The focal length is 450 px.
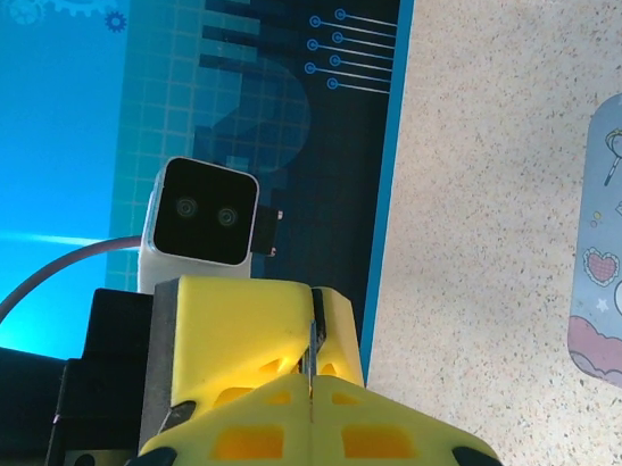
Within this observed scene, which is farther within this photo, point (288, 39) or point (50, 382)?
point (288, 39)

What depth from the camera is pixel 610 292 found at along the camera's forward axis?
19.5cm

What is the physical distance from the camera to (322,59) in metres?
0.707

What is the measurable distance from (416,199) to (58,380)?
1.512ft

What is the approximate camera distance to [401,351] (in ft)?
1.861

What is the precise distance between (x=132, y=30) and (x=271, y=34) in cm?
20.5

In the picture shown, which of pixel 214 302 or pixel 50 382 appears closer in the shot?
pixel 214 302

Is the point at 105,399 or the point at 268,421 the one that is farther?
the point at 105,399

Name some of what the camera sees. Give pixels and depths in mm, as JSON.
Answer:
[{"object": "key", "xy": [311, 351], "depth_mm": 103}]

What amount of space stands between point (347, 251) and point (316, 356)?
637 millimetres

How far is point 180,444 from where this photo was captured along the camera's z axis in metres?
0.064

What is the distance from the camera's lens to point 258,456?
0.072 metres

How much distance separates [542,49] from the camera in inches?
14.37

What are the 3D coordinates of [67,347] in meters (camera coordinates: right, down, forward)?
(-0.367, 0.172, 0.662)

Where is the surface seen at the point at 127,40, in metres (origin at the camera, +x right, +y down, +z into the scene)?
(-0.270, -0.284, 0.648)

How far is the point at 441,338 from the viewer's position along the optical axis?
1.563ft

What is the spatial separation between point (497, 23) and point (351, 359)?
0.434 metres

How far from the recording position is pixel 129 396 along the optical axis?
0.150m
